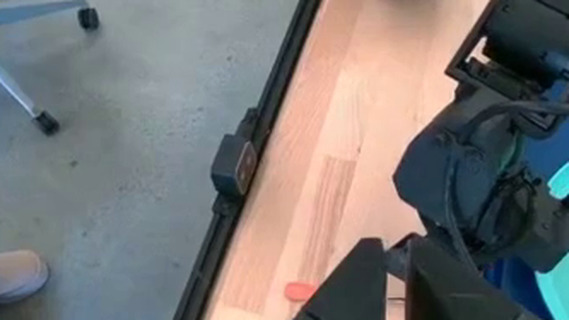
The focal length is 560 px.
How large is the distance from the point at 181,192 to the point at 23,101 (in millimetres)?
488

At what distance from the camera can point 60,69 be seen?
1.64 meters

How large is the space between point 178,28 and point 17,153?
22.34 inches

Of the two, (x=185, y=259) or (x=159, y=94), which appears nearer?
(x=185, y=259)

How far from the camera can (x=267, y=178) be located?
58.1cm

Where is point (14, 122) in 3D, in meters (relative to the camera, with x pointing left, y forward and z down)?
(0.724, 1.553, -0.100)

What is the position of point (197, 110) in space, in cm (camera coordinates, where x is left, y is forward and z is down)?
(23.3, 153.8, -13.4)

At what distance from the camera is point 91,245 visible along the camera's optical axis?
1.36 metres

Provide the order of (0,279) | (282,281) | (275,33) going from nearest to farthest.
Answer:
(282,281), (0,279), (275,33)

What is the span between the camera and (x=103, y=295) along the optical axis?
130.3 cm

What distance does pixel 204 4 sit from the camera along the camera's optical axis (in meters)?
1.73

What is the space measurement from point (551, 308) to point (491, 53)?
249 mm

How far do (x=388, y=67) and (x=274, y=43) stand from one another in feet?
3.39

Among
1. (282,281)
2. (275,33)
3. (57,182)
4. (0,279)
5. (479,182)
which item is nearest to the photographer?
(479,182)

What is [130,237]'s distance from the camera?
1.37 m

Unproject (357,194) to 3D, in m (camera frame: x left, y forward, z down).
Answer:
(-0.077, 0.567, 0.036)

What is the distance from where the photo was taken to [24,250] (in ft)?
4.41

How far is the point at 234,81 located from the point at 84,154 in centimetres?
44.6

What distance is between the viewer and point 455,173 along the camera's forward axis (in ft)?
1.09

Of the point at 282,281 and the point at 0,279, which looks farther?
the point at 0,279

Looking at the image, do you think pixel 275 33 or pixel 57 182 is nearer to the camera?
pixel 57 182

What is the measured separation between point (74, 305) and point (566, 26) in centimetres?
124.1

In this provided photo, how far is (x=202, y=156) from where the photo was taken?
1.47 m
